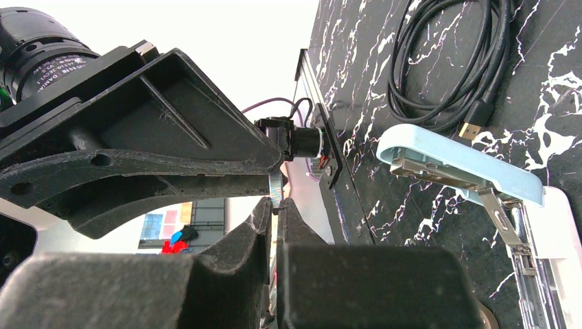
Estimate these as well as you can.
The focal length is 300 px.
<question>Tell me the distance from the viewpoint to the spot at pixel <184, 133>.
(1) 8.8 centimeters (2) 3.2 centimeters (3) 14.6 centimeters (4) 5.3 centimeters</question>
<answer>(3)</answer>
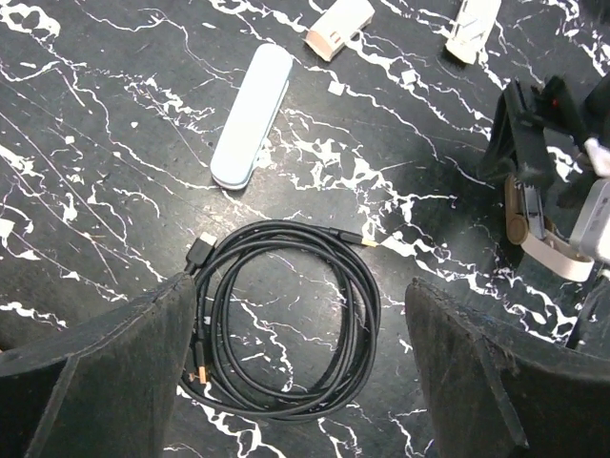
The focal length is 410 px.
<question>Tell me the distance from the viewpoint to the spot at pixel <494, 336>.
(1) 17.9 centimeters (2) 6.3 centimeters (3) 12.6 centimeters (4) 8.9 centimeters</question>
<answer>(4)</answer>
